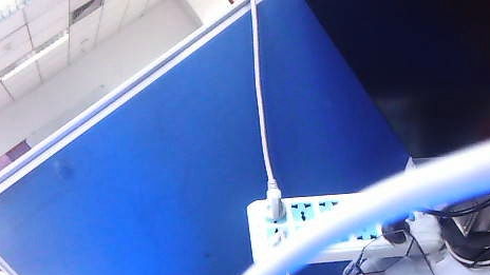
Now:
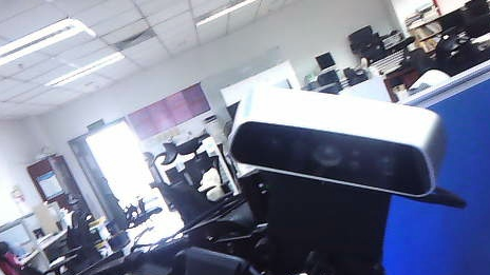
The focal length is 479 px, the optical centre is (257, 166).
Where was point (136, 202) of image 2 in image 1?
out of view
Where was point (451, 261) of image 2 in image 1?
[200, 240]
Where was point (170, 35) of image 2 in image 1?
out of view
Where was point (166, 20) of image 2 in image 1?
out of view
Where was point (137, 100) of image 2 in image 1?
out of view
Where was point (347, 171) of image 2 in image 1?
moved
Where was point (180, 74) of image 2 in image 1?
out of view
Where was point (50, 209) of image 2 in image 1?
out of view
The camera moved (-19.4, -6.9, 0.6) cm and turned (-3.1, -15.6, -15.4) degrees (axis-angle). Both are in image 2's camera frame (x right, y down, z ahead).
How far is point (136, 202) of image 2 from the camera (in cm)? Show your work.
In image 1: out of view, so can't triangulate
Estimated depth: about 636.8 cm
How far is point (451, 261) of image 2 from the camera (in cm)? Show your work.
In image 1: (200, 240)
Lens distortion: small
Without the rotation = (200, 240) rotated by (3.1, 15.6, 15.4) degrees = (316, 214)
Disparity in x = 316 - 451 = -135 px
Pixels from centre = 316 - 257 = 59 px
Depth = (focal length * move right - pixels from centre * move ahead) / disparity = (479 * (-19.4) - 59 * 0.6) / (-135) = (-9292.6 - 35.4) / (-135) = -9328 / (-135) = 69.1 cm
